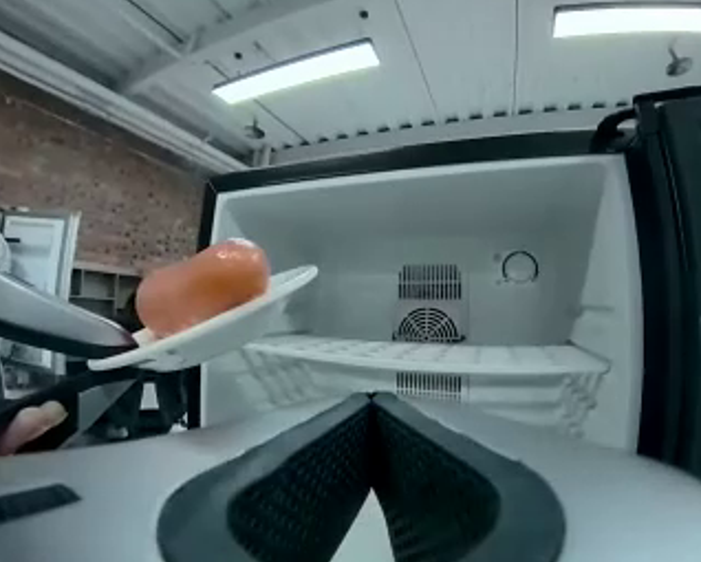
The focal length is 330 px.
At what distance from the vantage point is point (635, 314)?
0.562 feet

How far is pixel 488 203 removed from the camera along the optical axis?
28.2 centimetres

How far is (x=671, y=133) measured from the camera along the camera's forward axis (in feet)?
0.410

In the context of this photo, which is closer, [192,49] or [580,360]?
[580,360]

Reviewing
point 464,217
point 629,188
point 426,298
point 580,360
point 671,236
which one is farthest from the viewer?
point 426,298

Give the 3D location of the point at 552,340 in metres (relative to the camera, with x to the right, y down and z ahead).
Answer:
(0.235, 0.076, 0.354)

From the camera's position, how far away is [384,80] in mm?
2240

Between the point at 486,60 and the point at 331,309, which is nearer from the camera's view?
the point at 331,309

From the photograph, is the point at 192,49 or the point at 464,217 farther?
the point at 192,49

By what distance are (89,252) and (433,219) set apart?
2795mm

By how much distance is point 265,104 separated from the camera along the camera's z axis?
103.29 inches

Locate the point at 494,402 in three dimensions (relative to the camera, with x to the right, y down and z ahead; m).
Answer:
(0.173, 0.152, 0.381)

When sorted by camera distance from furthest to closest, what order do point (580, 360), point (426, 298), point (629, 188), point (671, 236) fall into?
1. point (426, 298)
2. point (580, 360)
3. point (629, 188)
4. point (671, 236)

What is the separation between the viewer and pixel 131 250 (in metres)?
2.539

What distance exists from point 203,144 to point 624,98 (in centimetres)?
375.8

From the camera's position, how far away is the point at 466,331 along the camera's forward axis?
398 mm

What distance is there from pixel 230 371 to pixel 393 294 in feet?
0.728

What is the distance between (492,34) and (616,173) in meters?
2.182

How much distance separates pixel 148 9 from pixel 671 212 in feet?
8.437

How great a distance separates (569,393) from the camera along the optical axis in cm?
31.2

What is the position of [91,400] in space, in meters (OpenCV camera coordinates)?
(-0.120, 0.058, 0.133)

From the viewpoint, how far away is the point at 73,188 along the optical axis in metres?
2.036

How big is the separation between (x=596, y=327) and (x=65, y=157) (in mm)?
3005
